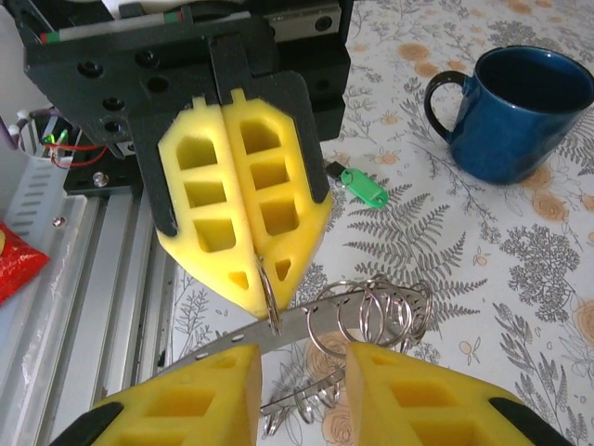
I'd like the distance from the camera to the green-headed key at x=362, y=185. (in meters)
0.324
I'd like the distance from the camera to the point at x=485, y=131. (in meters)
0.290
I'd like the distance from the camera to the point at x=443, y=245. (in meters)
0.293
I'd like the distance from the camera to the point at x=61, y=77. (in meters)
0.103
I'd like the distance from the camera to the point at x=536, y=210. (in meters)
0.312
